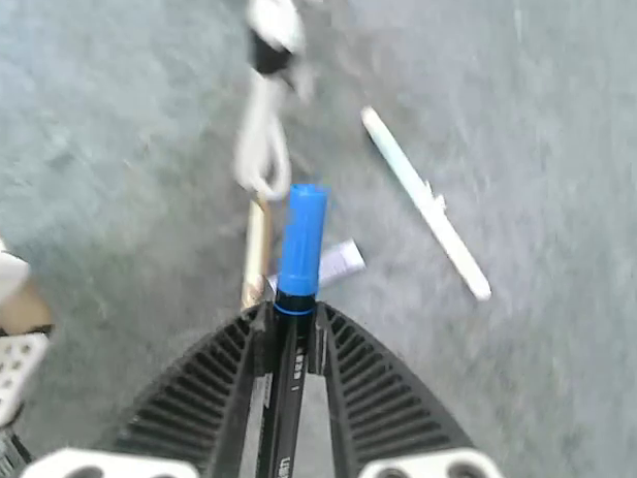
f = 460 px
Prompt: Say how far the point at (107, 400) is from the black marker at (301, 236).
A: 48.3 cm
B: 22.3 cm
Response: B

Prompt: Looking at this photo, what's the depth of the point at (153, 414)?
A: 27.2 cm
B: 9.0 cm
C: 13.0 cm
D: 18.8 cm
Response: B

Prompt: Estimate the real-world distance between the point at (106, 247) and the white pen at (423, 200).
A: 6.0 cm
B: 21.2 cm
C: 11.3 cm
D: 3.2 cm
Response: B

Prompt: How far does the black marker at (301, 236) lie from the point of view of this shot?
A: 12.7 cm
B: 26.1 cm
C: 53.4 cm
Response: A

